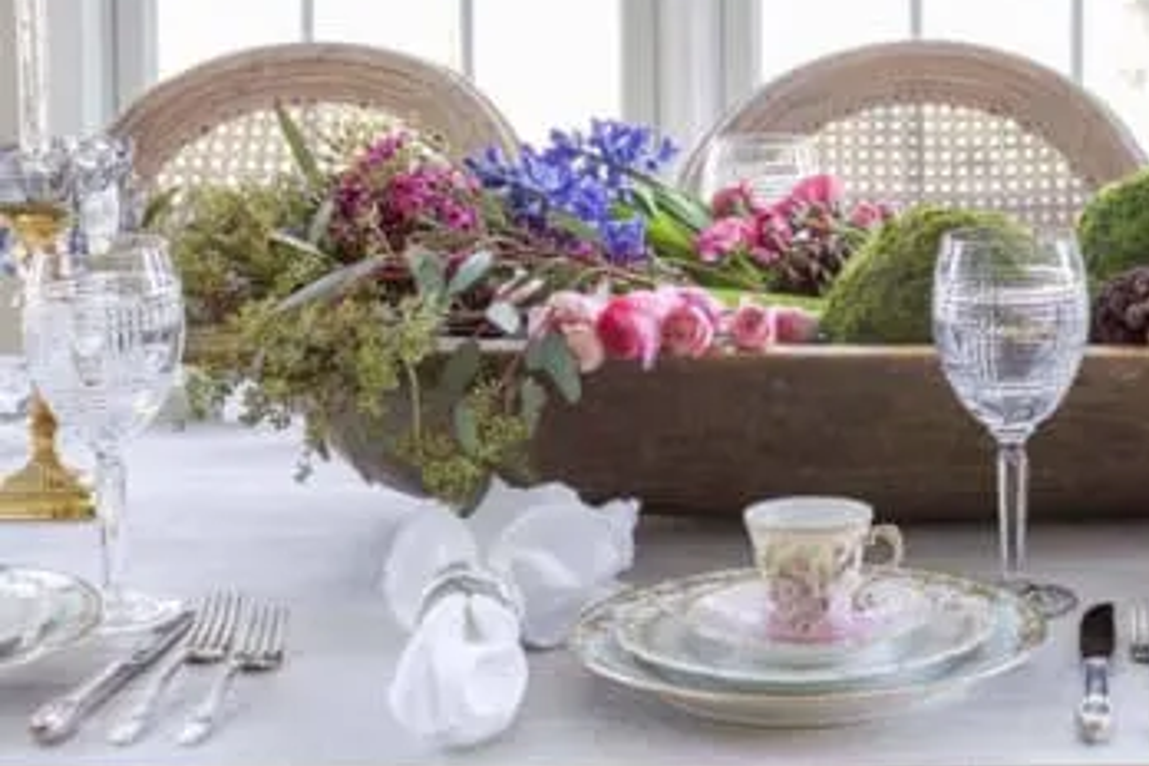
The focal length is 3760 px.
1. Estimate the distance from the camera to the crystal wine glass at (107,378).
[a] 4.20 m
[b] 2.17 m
b
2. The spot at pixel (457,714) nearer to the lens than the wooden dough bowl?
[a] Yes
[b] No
a
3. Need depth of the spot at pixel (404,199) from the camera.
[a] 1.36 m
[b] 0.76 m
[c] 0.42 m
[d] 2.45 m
d
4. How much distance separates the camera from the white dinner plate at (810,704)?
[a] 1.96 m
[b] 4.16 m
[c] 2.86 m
a
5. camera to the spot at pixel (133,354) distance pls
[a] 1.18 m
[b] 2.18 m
b
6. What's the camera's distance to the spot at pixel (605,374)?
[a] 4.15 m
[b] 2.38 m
b
